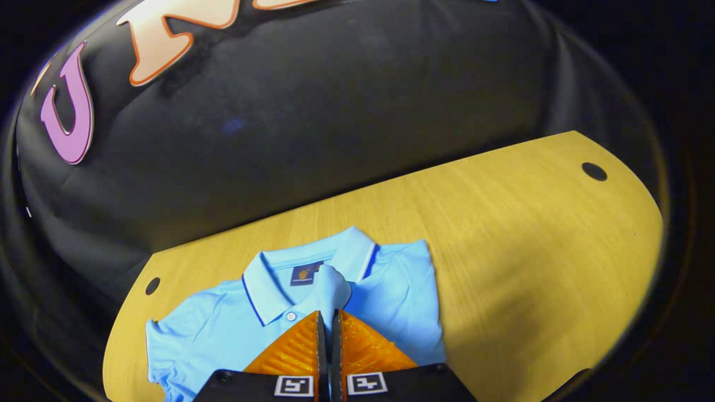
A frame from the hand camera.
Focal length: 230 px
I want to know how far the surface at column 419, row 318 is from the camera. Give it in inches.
about 6.0 in
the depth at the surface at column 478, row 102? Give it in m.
about 0.277 m
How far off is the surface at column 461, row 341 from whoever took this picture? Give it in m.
about 0.131 m
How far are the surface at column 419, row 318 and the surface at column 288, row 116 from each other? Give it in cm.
about 28.1 cm
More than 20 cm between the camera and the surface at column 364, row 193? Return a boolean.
true
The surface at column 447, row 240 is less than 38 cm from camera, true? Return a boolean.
true
